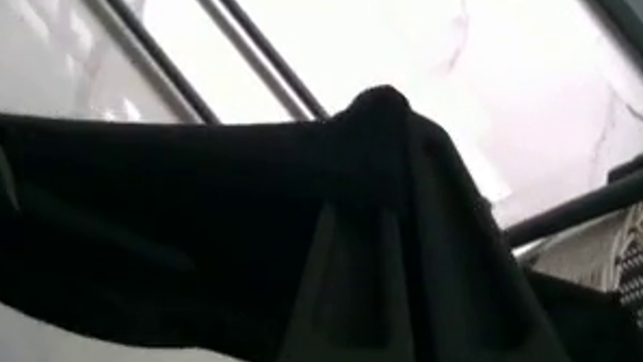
The distance from the camera to point <152, 92> comes out to 97cm.
As the crow flies, point <490, 63> to point <594, 92> is 23cm.
Point <282, 89> is at a depth of 105cm.
The segment joining point <247, 44> and point <152, 92> has a length of 17cm.
The distance separating point <267, 3> and point <282, 89> is roughly 15cm.
From the viewpoint of this photo, point <247, 44> is 105cm away.
In the depth comparison of point <267, 3> and point <594, 92>, the closer one is point <267, 3>.
